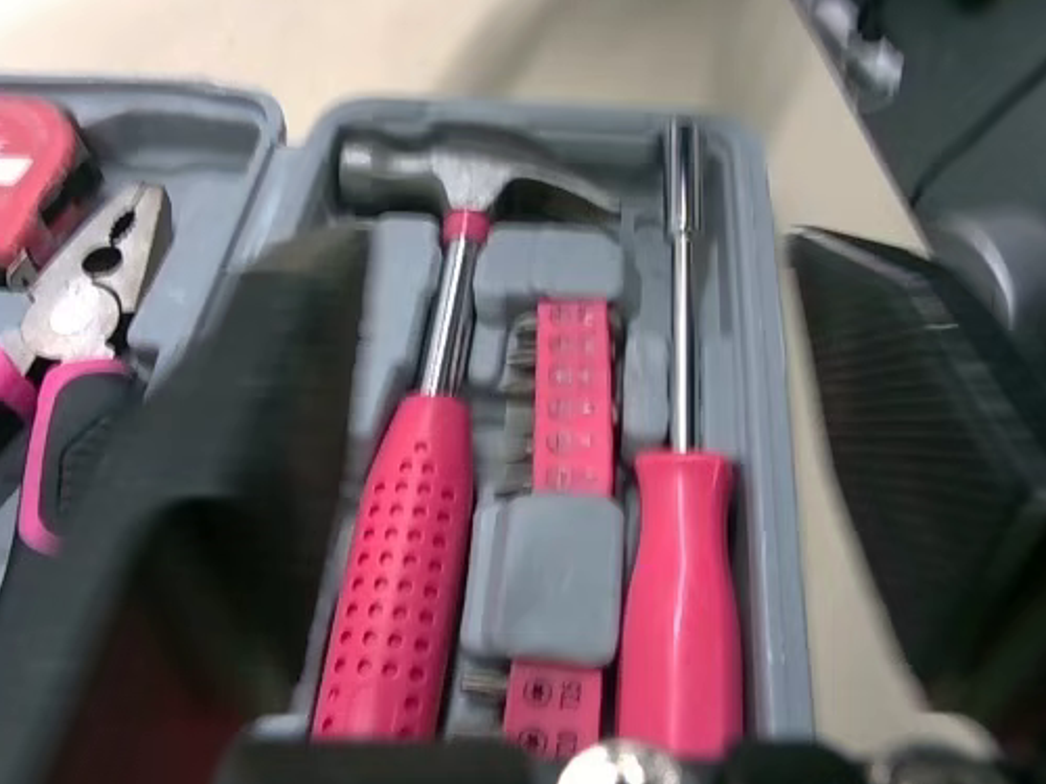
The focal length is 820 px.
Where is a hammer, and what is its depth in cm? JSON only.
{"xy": [471, 176], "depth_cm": 20.8}
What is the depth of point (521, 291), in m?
0.189
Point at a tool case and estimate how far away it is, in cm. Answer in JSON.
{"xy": [249, 193], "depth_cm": 21.0}
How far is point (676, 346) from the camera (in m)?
0.179
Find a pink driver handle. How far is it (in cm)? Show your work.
Position in the image: (680, 674)
Edge pixels: (628, 602), (734, 606)
Span in the image = √((734 - 628)² + (606 - 602)²) = 106 px
Real span ≈ 1.8 cm
Distance from the camera = focal length × real span / span in the image = 820 × 1.8 / 106 = 13.9 cm
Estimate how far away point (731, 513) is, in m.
0.157
